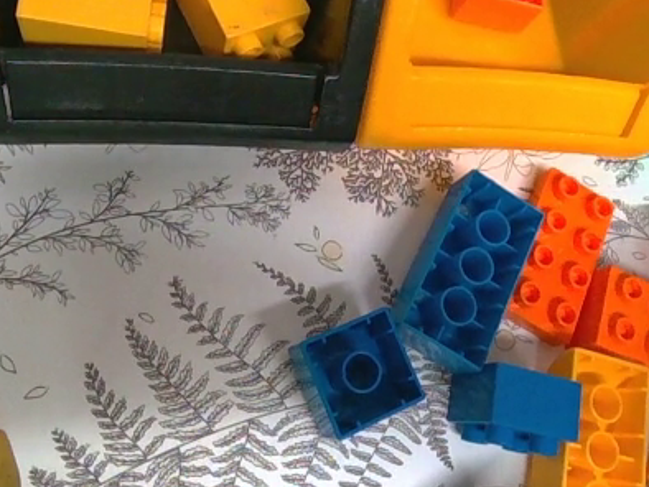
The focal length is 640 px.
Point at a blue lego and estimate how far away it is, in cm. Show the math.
Pixel: (465, 272)
Edge pixels: (429, 357), (501, 188)
Apparent size = sqrt((501 - 429)^2 + (357 - 188)^2) = 184 px
Physical size ≈ 6.7 cm
Depth = focal length * physical size / apparent size = 640 * 6.7 / 184 = 23.3 cm
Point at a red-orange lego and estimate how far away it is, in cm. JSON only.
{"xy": [636, 321], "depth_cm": 23.4}
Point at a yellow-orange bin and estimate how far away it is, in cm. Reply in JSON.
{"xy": [432, 74], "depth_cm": 20.6}
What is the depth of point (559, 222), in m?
0.248
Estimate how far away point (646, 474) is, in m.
0.235
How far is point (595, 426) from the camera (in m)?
0.219
